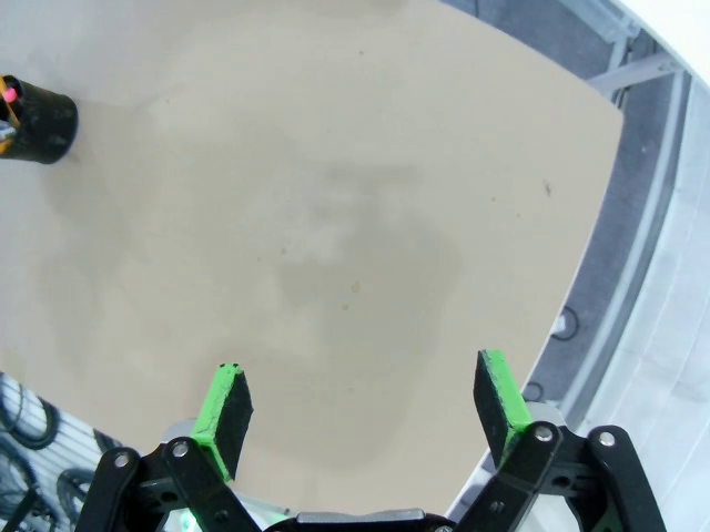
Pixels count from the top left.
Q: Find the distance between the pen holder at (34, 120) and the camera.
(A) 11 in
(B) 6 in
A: (A)
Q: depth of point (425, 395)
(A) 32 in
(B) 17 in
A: (B)
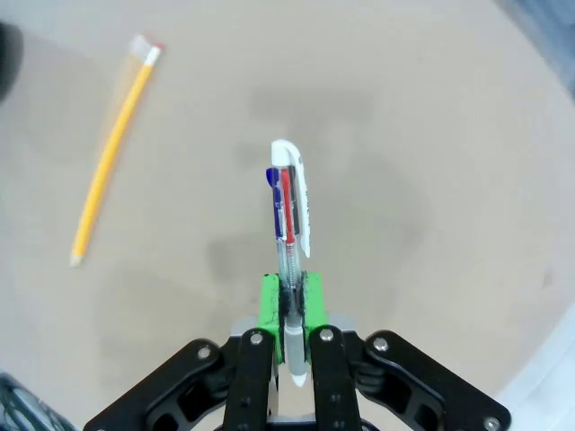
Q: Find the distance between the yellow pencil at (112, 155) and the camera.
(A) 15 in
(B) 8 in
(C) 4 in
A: (B)
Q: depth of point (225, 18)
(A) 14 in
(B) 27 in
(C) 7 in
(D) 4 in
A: (C)
